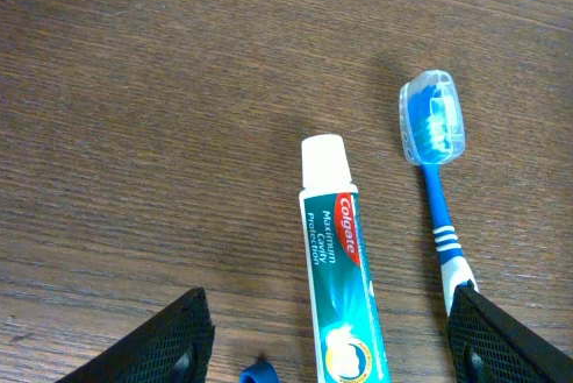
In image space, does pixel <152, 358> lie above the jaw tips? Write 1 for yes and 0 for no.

0.

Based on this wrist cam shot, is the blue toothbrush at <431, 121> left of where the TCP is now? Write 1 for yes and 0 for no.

0

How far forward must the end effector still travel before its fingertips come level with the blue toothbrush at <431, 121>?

6.8 cm.

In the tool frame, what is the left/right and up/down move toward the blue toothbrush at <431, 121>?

3.9 cm right, 2.7 cm up.

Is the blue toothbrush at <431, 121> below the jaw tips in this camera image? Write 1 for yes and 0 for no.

0.

